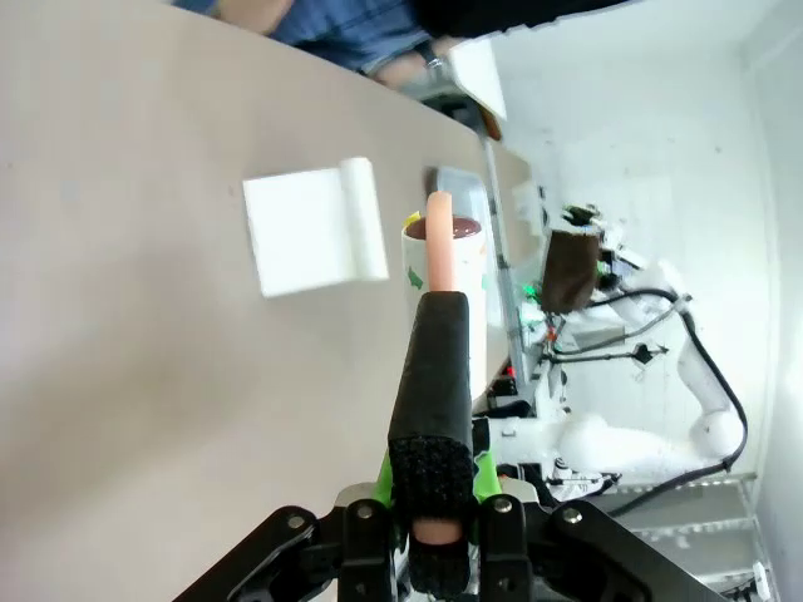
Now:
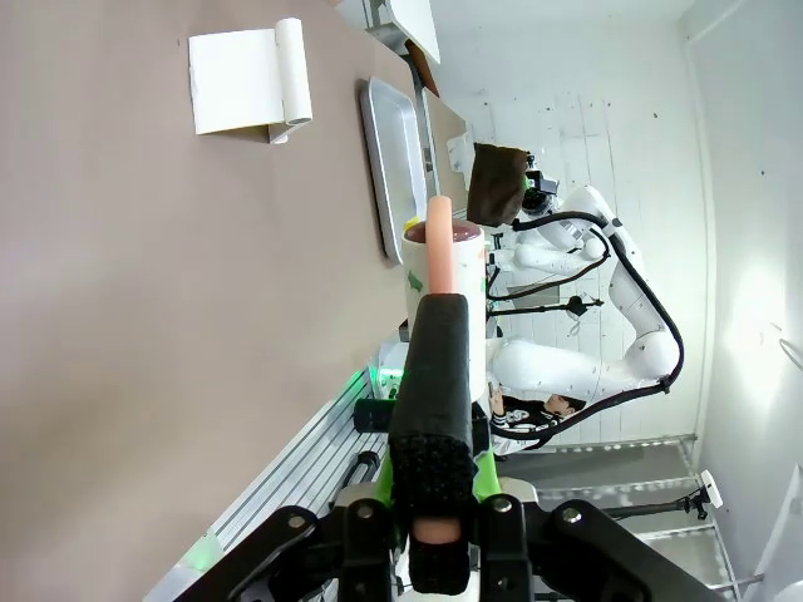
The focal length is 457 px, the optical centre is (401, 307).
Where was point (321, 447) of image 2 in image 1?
hidden
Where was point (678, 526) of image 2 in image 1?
[733, 572]
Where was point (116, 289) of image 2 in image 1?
[194, 480]
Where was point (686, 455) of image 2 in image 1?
[746, 495]
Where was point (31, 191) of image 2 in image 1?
[95, 409]
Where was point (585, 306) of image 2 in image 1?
[650, 354]
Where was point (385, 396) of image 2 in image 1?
hidden
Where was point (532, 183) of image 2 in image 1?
[604, 267]
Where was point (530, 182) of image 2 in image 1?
[602, 266]
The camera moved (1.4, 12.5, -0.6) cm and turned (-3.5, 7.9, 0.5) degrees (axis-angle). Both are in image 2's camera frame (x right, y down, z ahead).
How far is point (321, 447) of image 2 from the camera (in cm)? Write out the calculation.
Match in image 1: hidden, so can't triangulate
Depth by eye ≈ 83.2 cm
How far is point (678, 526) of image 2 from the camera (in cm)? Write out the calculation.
Match in image 1: (733, 572)
Lens distortion: too large to triangulate
Depth by eye ≈ 274.9 cm
